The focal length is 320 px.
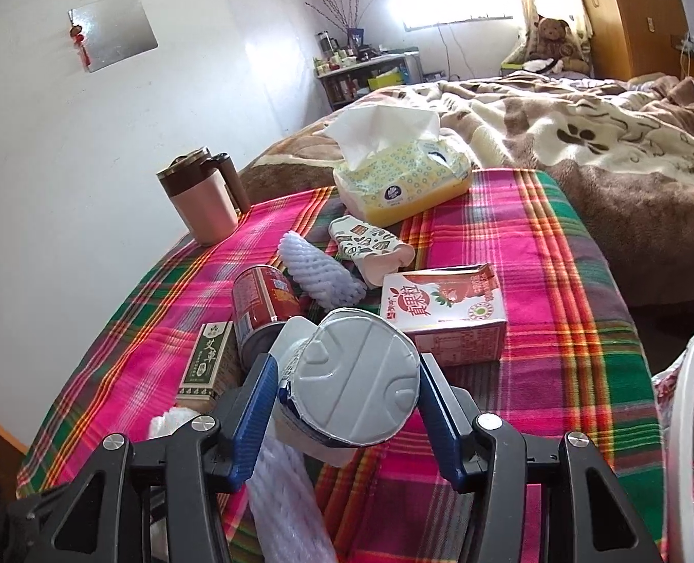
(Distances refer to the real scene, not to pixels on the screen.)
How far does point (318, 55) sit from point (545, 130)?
7.343 ft

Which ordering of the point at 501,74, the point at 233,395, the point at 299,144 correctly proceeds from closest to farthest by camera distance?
the point at 233,395
the point at 299,144
the point at 501,74

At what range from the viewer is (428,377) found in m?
0.101

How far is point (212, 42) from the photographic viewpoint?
1.239 metres

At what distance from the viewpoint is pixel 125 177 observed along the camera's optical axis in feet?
3.309

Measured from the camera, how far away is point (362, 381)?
0.100 m

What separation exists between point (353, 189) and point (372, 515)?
0.924ft

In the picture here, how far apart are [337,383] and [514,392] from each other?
0.114 m

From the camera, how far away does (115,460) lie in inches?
2.11

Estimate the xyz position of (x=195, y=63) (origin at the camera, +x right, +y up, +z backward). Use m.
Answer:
(-0.764, 1.112, -1.191)

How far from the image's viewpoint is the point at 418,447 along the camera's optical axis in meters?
0.147

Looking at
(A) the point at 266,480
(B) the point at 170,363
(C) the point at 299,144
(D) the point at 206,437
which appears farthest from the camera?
(C) the point at 299,144

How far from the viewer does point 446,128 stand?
661 mm

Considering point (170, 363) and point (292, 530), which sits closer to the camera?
point (292, 530)

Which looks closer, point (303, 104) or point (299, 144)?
point (299, 144)

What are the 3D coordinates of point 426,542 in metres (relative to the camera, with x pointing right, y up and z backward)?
(0.038, -0.120, -0.105)

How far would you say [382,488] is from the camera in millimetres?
134

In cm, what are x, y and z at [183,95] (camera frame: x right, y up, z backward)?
(-78.3, 90.1, -117.9)

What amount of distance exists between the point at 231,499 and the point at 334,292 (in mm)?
159

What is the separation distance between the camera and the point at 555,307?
18.0 centimetres

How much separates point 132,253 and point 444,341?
1.317m

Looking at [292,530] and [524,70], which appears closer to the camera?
[292,530]

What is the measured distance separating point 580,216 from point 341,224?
1.195 feet
